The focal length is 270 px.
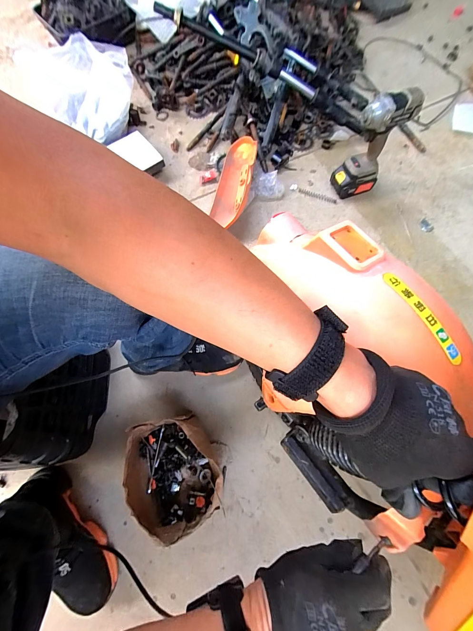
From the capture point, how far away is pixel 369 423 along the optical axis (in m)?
0.173

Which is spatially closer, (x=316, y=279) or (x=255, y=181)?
(x=316, y=279)

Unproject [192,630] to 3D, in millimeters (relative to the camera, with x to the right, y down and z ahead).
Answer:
(-42, 300, 257)

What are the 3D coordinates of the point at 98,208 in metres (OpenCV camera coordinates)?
(-0.070, -0.054, 0.137)

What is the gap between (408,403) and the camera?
0.189m

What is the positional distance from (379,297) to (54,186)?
0.270 meters

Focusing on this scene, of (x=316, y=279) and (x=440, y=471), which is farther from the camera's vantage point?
(x=316, y=279)

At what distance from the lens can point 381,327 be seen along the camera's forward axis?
258mm

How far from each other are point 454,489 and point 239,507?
477mm

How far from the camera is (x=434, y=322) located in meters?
0.260

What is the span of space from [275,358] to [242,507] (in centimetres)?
53.7

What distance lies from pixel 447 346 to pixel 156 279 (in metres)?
0.269

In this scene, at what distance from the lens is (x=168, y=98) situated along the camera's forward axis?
0.917 metres

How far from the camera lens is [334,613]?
0.255 meters

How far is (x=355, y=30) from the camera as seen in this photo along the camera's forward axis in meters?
1.038

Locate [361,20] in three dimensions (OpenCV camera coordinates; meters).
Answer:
(0.489, -1.155, 1.056)

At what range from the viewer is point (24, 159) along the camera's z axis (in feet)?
0.408

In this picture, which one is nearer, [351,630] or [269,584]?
[351,630]

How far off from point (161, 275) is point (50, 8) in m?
1.518

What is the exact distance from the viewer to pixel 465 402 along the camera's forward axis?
0.821 ft

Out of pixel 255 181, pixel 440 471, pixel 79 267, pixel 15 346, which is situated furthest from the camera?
pixel 255 181

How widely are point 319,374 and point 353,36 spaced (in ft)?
4.848

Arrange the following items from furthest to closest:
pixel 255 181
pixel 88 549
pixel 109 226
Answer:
pixel 255 181 > pixel 88 549 > pixel 109 226
